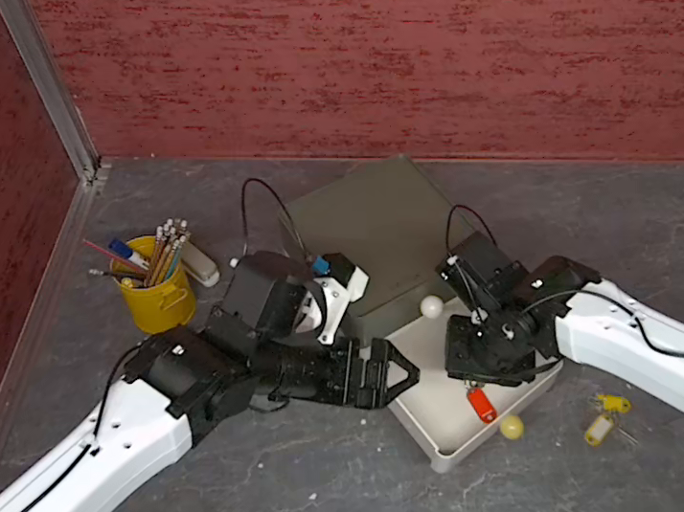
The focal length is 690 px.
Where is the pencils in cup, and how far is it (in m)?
(151, 270), 0.937 m
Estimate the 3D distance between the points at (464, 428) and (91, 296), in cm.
60.0
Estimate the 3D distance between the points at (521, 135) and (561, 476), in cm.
59.1
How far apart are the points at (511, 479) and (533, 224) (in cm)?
43.2
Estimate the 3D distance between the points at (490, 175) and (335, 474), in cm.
58.7
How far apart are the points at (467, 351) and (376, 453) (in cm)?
22.9
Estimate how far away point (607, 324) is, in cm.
56.8
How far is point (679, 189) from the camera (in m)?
1.21
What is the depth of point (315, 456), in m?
0.90
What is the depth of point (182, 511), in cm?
85.5
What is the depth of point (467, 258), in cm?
67.8
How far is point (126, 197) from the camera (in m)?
1.18
